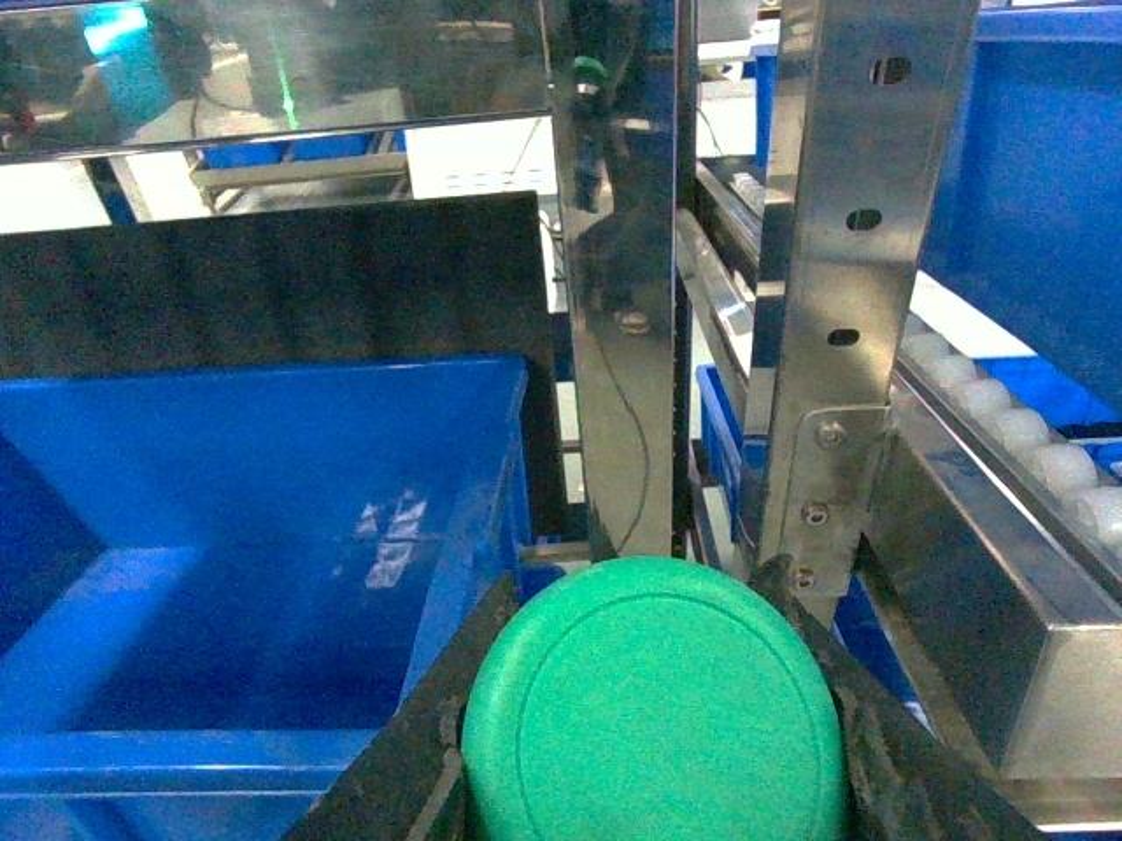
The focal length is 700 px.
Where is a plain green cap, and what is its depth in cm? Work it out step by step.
Pixel: (649, 705)
Edge pixels: (470, 699), (831, 699)
Size in the image = 831 - 470 = 361 px
True size ≈ 3.7 cm
Depth = focal length * true size / size in the image = 700 * 3.7 / 361 = 7.2 cm
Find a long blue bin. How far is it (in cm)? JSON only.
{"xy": [248, 552], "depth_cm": 59.5}
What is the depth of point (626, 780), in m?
0.067
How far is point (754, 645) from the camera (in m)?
0.073
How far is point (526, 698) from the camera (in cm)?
6.9
